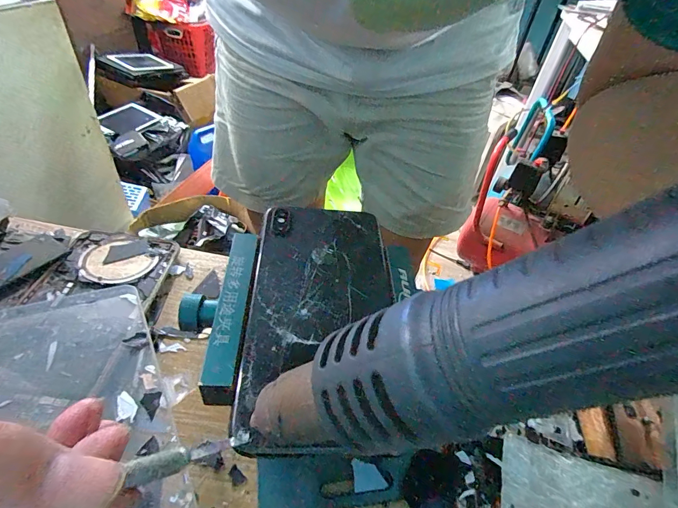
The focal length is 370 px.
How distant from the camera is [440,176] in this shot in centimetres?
53.8

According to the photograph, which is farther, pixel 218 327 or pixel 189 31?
pixel 189 31

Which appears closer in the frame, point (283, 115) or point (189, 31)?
point (283, 115)

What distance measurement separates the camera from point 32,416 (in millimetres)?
191

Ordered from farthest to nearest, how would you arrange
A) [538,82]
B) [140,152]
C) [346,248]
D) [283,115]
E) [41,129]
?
[140,152]
[538,82]
[41,129]
[283,115]
[346,248]

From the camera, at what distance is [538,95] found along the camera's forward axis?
4.112 ft

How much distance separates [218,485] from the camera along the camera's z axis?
18.9 centimetres

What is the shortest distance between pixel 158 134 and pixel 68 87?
79.6cm

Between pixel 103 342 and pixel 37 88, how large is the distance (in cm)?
75.0

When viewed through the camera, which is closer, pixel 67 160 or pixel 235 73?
pixel 235 73

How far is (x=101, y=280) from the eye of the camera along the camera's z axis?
260 millimetres

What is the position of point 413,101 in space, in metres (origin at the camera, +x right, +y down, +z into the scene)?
(0.094, -0.192, 0.479)

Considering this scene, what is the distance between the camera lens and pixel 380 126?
0.495 m

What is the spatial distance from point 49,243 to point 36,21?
0.671 metres

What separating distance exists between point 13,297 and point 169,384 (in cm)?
14.0

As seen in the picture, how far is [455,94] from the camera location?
1.560 feet

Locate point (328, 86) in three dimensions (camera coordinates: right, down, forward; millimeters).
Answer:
(-13, -202, 462)

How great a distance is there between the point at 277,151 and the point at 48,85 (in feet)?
1.774

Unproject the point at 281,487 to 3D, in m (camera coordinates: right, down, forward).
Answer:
(-0.030, 0.120, 0.187)

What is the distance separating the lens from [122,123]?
1484 mm

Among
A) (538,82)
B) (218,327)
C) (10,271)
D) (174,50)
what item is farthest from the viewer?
(174,50)

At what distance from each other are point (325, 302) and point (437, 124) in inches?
15.13

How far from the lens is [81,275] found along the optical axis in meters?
0.263
